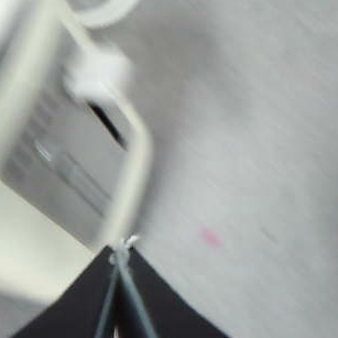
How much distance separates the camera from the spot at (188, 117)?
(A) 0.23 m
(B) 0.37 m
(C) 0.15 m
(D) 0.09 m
(B)
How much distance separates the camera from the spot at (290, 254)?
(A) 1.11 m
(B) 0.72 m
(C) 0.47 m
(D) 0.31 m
(D)
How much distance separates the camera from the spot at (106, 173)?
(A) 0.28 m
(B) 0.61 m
(A)
